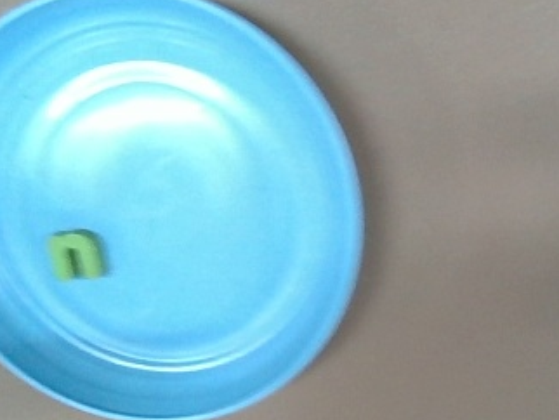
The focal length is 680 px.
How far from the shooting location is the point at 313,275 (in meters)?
0.311

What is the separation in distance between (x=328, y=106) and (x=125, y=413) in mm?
175

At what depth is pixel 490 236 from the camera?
308mm

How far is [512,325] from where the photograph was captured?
0.315 meters

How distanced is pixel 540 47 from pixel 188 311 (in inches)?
8.06

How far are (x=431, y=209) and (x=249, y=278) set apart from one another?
0.303ft

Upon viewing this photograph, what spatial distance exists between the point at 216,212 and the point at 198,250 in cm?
2.1

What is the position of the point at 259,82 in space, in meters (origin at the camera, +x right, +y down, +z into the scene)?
(-0.008, -0.055, 0.300)

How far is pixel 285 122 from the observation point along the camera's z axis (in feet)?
0.994

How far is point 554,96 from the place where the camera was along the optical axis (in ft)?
0.954

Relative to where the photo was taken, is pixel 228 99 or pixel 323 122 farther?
pixel 228 99

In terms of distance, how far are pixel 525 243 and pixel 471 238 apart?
0.084 feet

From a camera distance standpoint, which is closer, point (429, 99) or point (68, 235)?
point (429, 99)

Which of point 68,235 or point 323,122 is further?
point 68,235

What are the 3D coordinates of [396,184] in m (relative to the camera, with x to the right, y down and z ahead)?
(0.055, -0.012, 0.310)

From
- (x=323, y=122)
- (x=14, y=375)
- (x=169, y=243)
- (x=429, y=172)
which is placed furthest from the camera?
(x=14, y=375)

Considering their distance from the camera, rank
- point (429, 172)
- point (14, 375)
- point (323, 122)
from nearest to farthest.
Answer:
point (323, 122) < point (429, 172) < point (14, 375)

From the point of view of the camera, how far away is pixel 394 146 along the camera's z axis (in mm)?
307

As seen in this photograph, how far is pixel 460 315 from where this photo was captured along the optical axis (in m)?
0.318

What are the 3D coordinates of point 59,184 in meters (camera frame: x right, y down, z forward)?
(-0.102, -0.011, 0.332)

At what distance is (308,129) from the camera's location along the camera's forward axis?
297 millimetres

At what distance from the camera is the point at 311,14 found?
302 millimetres

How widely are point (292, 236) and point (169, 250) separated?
0.198 feet
